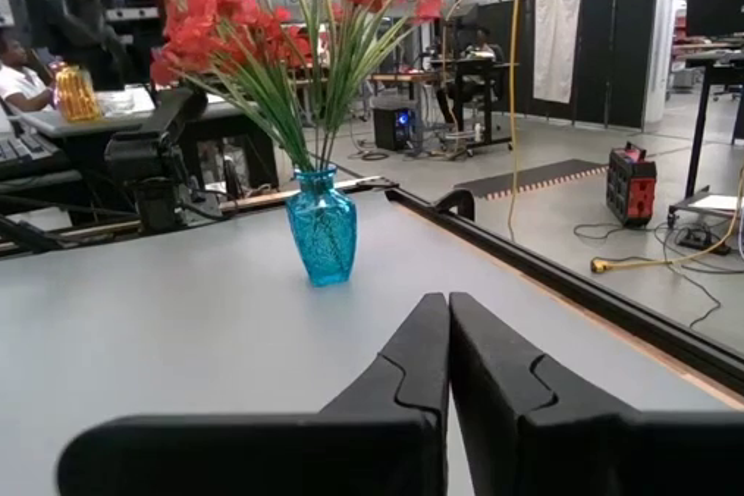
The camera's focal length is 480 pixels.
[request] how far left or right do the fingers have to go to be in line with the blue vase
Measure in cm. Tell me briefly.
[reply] Maybe 9.8 cm to the left.
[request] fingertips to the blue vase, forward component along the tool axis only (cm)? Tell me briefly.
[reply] Close to 39.9 cm.
